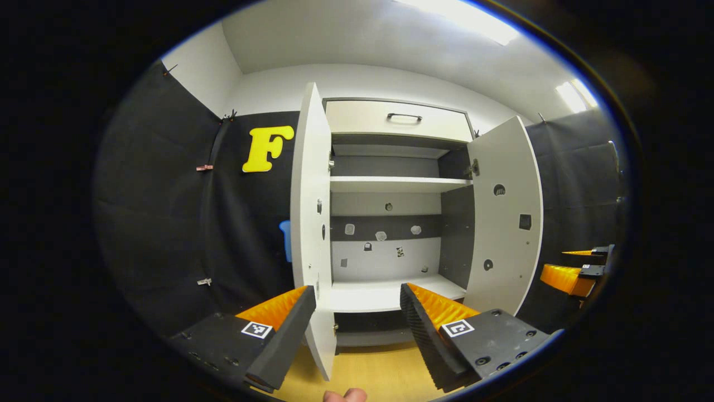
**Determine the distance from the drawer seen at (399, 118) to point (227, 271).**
That's roughly 115.5 centimetres.

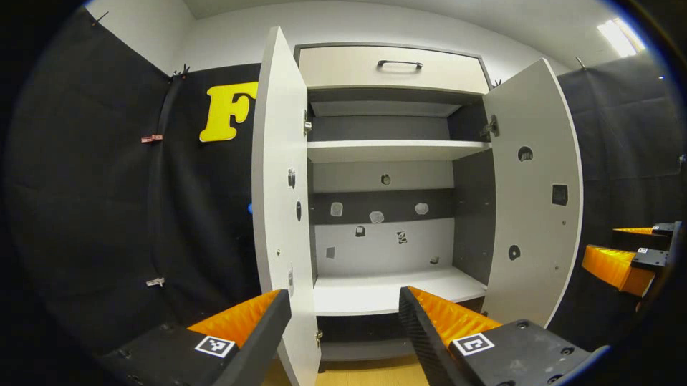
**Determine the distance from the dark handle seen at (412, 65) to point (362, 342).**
That's roughly 92.9 centimetres.

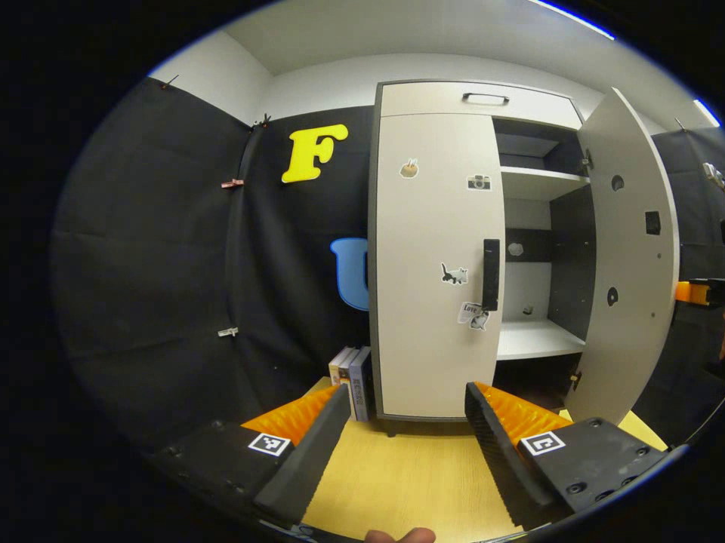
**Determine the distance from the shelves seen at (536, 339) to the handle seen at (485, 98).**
That's roughly 70.6 centimetres.

